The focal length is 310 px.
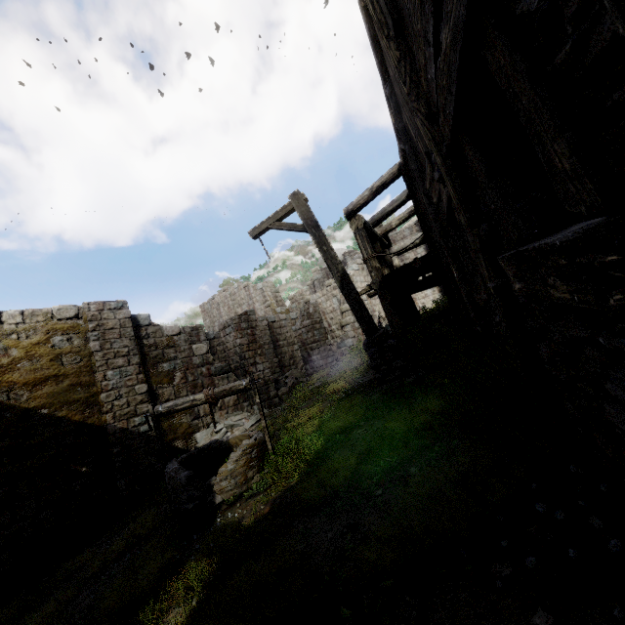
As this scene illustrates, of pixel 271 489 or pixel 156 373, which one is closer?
pixel 271 489

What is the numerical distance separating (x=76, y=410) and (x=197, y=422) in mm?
3852

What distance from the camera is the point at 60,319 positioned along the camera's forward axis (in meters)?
9.85

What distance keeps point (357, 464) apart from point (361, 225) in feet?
27.4

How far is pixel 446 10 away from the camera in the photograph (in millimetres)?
1363

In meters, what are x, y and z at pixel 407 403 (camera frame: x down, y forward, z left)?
(1.49, 5.11, -1.56)

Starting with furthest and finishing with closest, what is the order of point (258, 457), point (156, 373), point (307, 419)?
1. point (156, 373)
2. point (307, 419)
3. point (258, 457)

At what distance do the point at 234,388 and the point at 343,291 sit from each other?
304 cm

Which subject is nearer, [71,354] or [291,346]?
[71,354]

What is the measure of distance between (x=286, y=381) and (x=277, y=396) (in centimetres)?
174

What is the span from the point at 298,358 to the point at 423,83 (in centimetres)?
2133

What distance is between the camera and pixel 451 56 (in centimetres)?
150

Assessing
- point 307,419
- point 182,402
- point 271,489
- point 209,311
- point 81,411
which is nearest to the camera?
point 271,489

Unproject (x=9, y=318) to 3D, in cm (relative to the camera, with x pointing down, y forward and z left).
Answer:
(18, 905, 878)

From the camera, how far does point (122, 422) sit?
987 centimetres

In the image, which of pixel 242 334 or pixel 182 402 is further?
pixel 242 334

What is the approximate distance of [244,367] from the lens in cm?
1370

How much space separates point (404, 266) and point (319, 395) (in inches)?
201

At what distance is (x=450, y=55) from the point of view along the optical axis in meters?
1.50

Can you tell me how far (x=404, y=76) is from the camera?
9.80 feet

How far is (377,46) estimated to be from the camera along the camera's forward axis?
15.5 feet

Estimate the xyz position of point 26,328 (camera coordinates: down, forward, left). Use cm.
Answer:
(48, 922, 843)

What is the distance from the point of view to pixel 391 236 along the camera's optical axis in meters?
25.3
